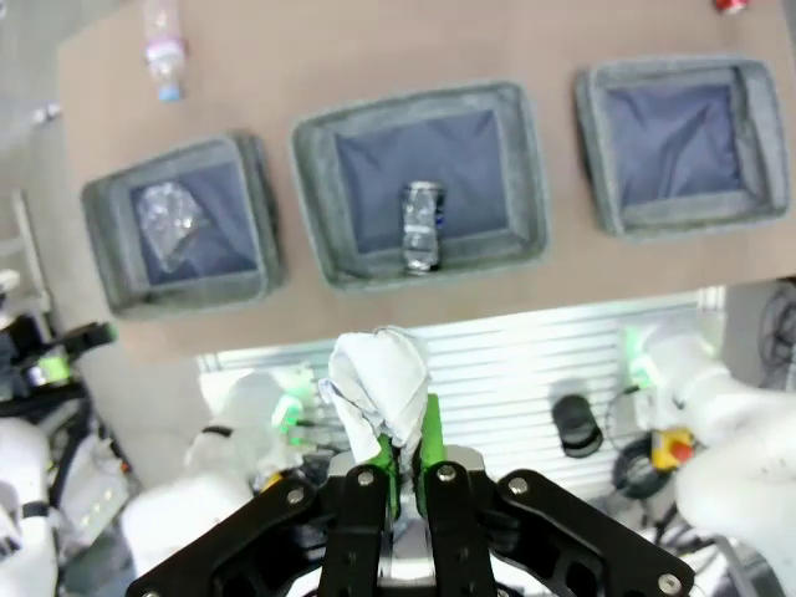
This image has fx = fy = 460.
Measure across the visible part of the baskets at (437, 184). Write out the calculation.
Physical span ~ 28.7 cm
Edges: (303, 210), (542, 165)
Span in the image = sqrt((542 - 303)**2 + (210 - 165)**2) = 243 px
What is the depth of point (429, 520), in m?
0.092
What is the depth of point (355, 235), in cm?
61.0
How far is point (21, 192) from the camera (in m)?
1.613
